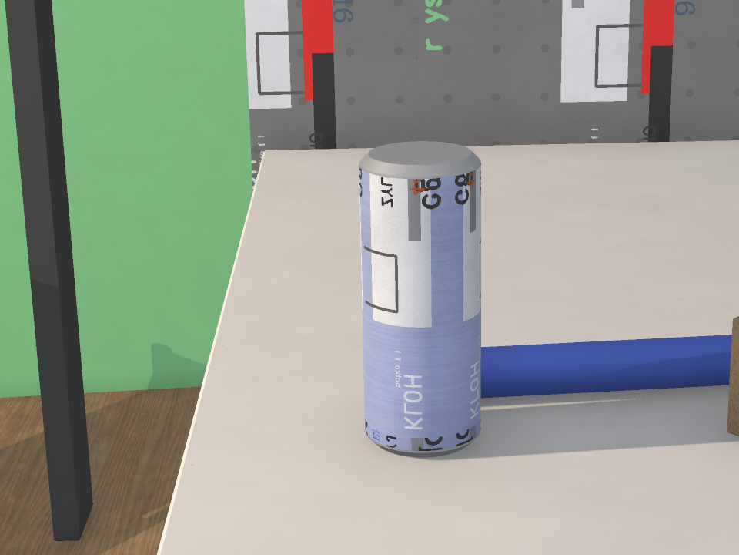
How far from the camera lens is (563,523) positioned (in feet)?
2.088

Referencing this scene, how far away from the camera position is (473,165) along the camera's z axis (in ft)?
2.198

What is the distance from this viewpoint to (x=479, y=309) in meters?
0.694

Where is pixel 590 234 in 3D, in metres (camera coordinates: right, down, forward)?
(0.145, -0.028, 1.030)

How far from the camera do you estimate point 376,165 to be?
2.189 feet

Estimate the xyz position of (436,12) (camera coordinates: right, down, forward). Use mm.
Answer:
(53, -210, 1247)

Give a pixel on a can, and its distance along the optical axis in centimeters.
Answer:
(421, 297), 67.3 centimeters

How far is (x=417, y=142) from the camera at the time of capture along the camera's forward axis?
699 millimetres

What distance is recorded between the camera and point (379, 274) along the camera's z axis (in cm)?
67.8

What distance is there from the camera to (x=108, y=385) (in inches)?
129.89

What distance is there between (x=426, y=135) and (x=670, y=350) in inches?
21.66

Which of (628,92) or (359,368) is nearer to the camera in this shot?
(359,368)

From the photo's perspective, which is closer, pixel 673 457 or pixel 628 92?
pixel 673 457

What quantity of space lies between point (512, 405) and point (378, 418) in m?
0.086

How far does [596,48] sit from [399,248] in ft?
2.084

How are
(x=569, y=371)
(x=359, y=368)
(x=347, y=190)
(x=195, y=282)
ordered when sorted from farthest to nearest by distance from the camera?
(x=195, y=282)
(x=347, y=190)
(x=359, y=368)
(x=569, y=371)

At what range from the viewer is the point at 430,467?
69.0 cm

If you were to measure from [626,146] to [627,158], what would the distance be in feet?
0.130
